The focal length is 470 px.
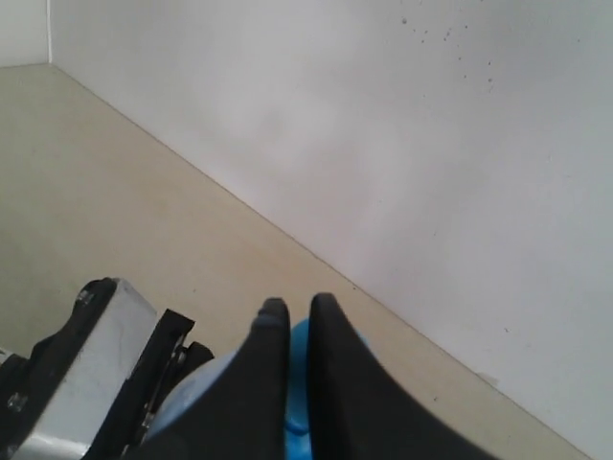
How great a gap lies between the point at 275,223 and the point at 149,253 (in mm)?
157

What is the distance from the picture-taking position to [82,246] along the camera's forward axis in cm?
45.3

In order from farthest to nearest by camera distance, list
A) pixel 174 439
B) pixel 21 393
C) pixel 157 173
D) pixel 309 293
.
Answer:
pixel 157 173 → pixel 309 293 → pixel 21 393 → pixel 174 439

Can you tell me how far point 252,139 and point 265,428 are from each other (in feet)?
1.698

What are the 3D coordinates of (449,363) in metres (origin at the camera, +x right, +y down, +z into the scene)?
(0.138, 0.146, 0.454)

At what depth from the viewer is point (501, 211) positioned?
421 mm

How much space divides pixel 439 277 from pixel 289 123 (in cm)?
23.1

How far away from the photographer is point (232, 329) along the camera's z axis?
42.2 cm

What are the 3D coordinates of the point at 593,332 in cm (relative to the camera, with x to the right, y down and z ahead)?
(24.6, 10.4, 40.7)

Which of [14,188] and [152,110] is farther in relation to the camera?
[152,110]

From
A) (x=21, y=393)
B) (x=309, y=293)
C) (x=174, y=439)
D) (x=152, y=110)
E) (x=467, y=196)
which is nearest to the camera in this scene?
(x=174, y=439)

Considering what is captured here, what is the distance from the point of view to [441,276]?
48.8 cm

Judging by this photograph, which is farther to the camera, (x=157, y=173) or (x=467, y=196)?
(x=157, y=173)

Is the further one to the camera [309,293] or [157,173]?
[157,173]

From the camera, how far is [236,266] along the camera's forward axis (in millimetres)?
486

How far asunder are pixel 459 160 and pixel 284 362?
1.239 ft

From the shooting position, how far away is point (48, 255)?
43.2 centimetres

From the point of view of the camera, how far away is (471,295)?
1.557ft

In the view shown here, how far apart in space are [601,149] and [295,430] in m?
0.342

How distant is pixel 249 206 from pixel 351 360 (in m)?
0.500

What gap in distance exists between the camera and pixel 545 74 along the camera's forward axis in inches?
14.02

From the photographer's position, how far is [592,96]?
0.342m

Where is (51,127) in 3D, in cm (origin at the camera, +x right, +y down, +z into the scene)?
(-32.1, -10.4, 60.3)
